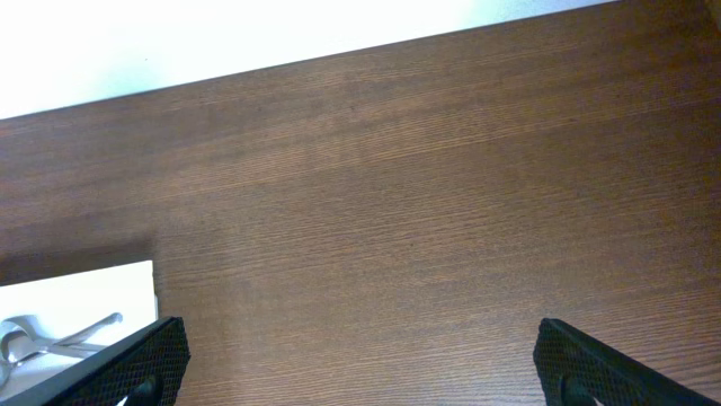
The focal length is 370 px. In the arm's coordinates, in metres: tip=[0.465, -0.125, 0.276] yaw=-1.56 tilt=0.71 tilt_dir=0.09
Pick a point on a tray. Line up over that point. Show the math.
Tray: pixel (78, 299)
Going straight down, the gripper lands at: (376, 313)
Error right in the picture ≈ -0.320 m
Error up in the picture ≈ 0.009 m
Picture right, in the arm's axes = (cos(yaw), sin(yaw)) = (cos(-1.56), sin(-1.56)) = (0.011, -1.000)
Picture up, in the arm's axes = (-sin(yaw), cos(yaw)) = (1.000, 0.011)
Move = error right × picture right + error up × picture up = -0.320 × (0.011, -1.000) + 0.009 × (1.000, 0.011) = (0.005, 0.320) m
New position = tip + move = (0.465, -0.125) + (0.005, 0.320) = (0.470, 0.195) m
Length of the move = √(0.005² + 0.320²) = 0.320 m
Already lined up (within 0.02 m)? 0.320 ≥ 0.02, so no
